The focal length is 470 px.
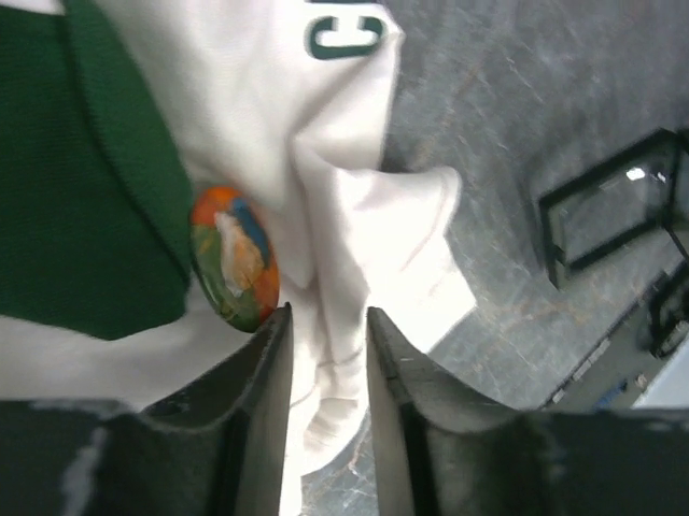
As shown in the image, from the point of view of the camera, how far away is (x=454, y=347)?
254mm

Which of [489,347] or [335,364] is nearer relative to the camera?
[335,364]

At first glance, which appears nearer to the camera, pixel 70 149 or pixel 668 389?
pixel 70 149

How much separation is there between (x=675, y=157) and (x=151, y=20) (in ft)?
0.756

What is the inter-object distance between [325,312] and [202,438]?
0.116 m

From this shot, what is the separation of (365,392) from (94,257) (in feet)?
0.385

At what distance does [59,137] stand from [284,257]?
0.078 metres

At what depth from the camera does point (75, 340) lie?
142 mm

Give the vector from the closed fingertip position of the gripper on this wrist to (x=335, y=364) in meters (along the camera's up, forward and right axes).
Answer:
(-0.020, 0.021, 0.001)

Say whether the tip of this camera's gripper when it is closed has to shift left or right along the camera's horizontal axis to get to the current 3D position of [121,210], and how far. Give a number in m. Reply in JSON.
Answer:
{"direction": "left", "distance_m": 0.042}

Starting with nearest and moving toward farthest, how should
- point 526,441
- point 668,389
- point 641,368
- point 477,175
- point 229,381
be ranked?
point 526,441
point 229,381
point 477,175
point 641,368
point 668,389

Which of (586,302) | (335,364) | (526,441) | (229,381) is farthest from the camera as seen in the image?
(586,302)

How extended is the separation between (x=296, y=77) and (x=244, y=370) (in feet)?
0.308

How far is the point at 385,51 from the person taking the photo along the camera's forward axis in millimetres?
162

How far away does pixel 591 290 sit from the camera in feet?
1.040

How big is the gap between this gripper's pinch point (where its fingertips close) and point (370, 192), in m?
0.042

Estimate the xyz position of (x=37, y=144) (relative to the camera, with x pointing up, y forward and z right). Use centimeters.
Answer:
(2.1, 8.5, -5.7)

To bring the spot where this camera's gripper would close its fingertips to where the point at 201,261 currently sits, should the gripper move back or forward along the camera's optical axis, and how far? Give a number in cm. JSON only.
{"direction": "back", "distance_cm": 2.8}

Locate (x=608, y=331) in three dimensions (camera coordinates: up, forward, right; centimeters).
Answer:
(-5.6, 35.6, 20.1)

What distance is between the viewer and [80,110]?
85mm

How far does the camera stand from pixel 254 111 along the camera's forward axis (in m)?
0.127

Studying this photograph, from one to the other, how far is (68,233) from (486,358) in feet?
0.777

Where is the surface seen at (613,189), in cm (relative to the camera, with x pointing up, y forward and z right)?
(4.2, 29.0, 16.6)

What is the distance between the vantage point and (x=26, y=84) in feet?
0.263

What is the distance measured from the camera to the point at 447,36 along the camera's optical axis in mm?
185

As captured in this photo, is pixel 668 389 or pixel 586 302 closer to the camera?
pixel 586 302

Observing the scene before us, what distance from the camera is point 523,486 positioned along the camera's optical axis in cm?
3.4
